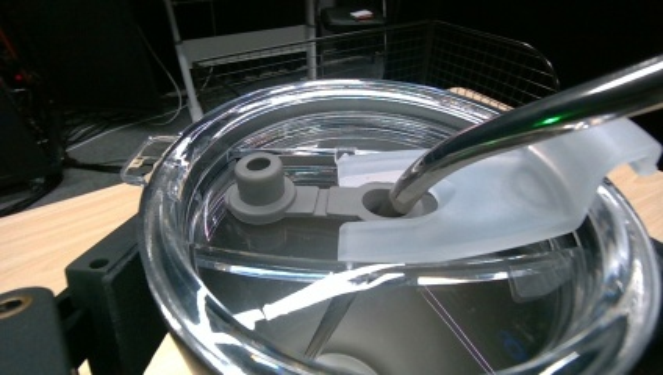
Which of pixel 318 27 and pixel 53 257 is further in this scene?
pixel 318 27

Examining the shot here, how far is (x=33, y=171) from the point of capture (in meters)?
1.397

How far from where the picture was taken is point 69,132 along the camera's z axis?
5.915 ft

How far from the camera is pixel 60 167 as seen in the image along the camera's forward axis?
57.07 inches

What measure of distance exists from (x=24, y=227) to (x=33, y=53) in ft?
5.966

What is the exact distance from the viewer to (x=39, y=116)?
156.1 cm

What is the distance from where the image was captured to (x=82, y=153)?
1637 millimetres

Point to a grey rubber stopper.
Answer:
(260, 183)

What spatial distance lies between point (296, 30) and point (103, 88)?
1.092 m

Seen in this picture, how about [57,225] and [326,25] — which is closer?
[57,225]

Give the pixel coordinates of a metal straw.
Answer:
(518,128)

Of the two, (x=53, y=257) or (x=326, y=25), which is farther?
(x=326, y=25)

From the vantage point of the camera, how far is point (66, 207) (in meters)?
0.410

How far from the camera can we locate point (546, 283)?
0.079 metres

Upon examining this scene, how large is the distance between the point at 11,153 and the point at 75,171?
0.228 metres

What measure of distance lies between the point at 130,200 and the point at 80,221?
0.182 feet

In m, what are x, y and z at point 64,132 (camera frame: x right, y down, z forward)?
(-1.427, -0.299, 1.800)

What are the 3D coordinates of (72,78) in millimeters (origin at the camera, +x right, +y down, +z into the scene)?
(-1307, -551, 1698)

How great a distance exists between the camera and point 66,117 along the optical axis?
6.313ft
